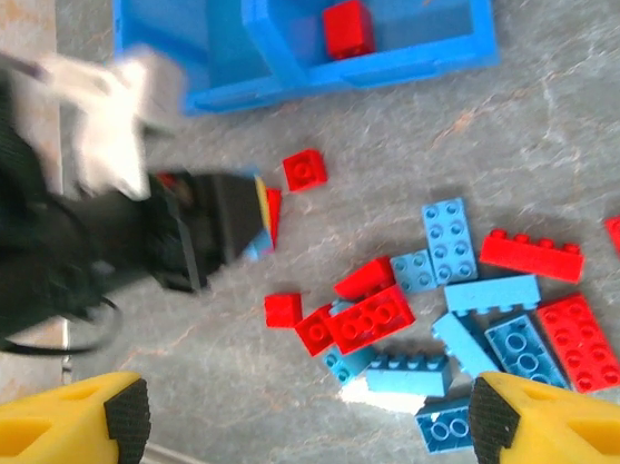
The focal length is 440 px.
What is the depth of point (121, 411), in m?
0.081
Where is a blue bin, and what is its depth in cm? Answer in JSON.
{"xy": [233, 52], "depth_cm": 45.2}
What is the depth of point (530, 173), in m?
0.326
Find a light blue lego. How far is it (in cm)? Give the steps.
Pixel: (443, 424)
Opposite edges: (441, 403), (450, 450)
Apparent span = √((450 - 441)² + (450 - 403)²) = 48 px
Actual span ≈ 3.7 cm
Distance = focal length · actual span / apparent span = 440 · 3.7 / 48 = 33.9 cm
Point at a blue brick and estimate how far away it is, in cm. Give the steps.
Pixel: (443, 218)
Opposite edges: (441, 202), (457, 281)
Apparent span = √((457 - 441)² + (281 - 202)²) = 81 px
Actual span ≈ 6.3 cm
Distance = focal length · actual span / apparent span = 440 · 6.3 / 81 = 34.2 cm
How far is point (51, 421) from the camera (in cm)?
6.8
